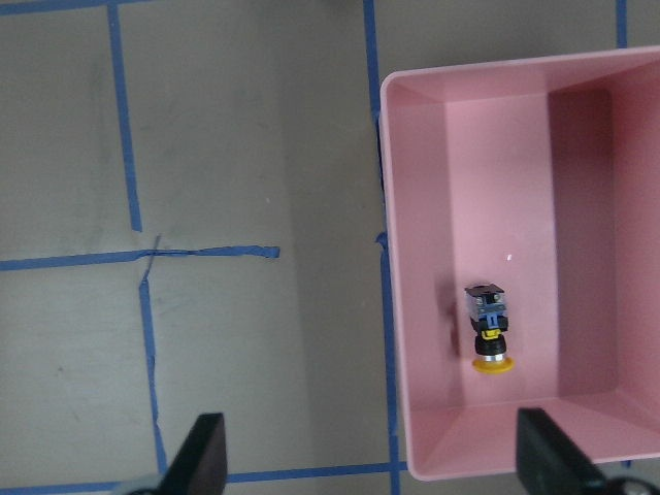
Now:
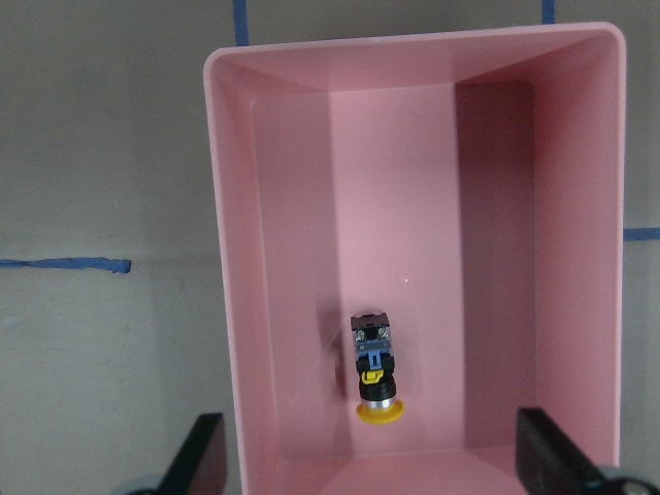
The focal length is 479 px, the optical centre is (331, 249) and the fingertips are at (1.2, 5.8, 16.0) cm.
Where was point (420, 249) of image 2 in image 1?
[520, 231]
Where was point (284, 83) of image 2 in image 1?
[418, 96]
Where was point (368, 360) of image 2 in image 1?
[487, 321]
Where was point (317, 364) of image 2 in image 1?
[435, 329]
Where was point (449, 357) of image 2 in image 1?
[545, 320]
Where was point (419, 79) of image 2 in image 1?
[518, 91]
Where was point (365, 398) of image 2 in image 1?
[481, 353]
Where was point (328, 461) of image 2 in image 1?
[446, 411]
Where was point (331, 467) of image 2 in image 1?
[449, 416]
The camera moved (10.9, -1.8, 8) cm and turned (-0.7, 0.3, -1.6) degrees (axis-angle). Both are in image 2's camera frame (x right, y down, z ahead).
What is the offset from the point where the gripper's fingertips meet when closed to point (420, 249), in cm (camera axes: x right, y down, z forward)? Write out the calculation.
In image 1: (520, 231)
Lens distortion: small
With the camera's turn undone = (520, 231) rotated by (0.7, -0.3, 1.6) degrees = (518, 230)
Parallax in x = 518 − 420 = 98 px
Pixels from centre = 518 − 331 = 187 px
Depth = (focal length × move right − pixels from centre × move ahead) / parallax = (479 × 10.9 − 187 × 8) / 98 = (5221.1 − 1496) / 98 = 3725.1 / 98 = 38.0 cm
Right of the camera = (x − centre x) × depth / focal length = (420 − 331) × 38.0 / 479 = 7.1 cm
Down from the camera = (y − centre y) × depth / focal length = (249 − 249) × 38.0 / 479 = 0.0 cm
Offset = (right, down, depth) − fingertips = (7.1, 0.0, 38.0) − (1.2, 5.8, 16.0) = (5.9, -5.8, 22.0) cm
Would the fingertips close on that exact spot? no
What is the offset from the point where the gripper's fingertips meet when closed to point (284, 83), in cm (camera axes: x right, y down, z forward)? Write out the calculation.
In image 1: (418, 96)
Lens distortion: small
With the camera's turn undone = (418, 96) rotated by (0.7, -0.3, 1.6) degrees = (420, 92)
Parallax in x = 420 − 284 = 136 px
Pixels from centre = 420 − 331 = 89 px
Depth = (focal length × move right − pixels from centre × move ahead) / parallax = (479 × 10.9 − 89 × 8) / 136 = (5221.1 − 712) / 136 = 4509.1 / 136 = 33.2 cm
Right of the camera = (x − centre x) × depth / focal length = (284 − 331) × 33.2 / 479 = -3.3 cm
Down from the camera = (y − centre y) × depth / focal length = (83 − 249) × 33.2 / 479 = -11.5 cm
Offset = (right, down, depth) − fingertips = (-3.3, -11.5, 33.2) − (1.2, 5.8, 16.0) = (-4.5, -17.3, 17.2) cm
Would the fingertips close on that exact spot? no
